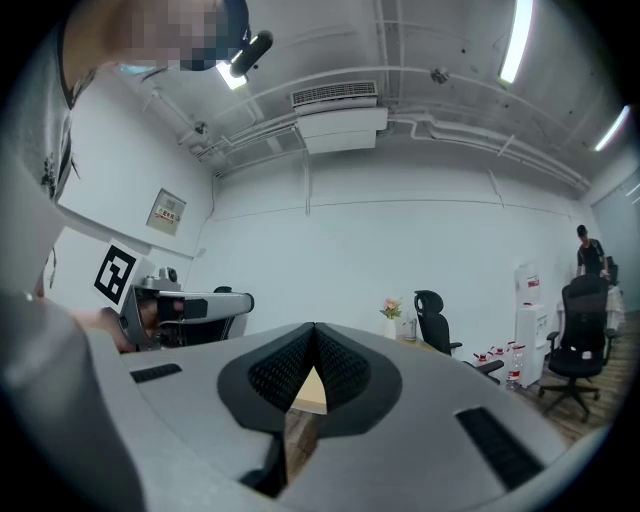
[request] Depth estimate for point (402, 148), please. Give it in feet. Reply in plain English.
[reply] 5.9 ft.
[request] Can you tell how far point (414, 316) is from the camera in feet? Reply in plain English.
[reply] Approximately 3.8 ft.
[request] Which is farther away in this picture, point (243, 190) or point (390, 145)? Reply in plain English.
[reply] Point (243, 190) is the farther one.
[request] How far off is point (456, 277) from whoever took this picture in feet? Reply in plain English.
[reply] Estimated at 3.9 ft.
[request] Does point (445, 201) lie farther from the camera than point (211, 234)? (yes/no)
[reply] No
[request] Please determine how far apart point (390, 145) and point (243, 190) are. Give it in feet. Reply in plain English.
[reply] Straight line: 7.8 ft.
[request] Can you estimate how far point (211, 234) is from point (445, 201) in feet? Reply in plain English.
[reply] 10.7 ft
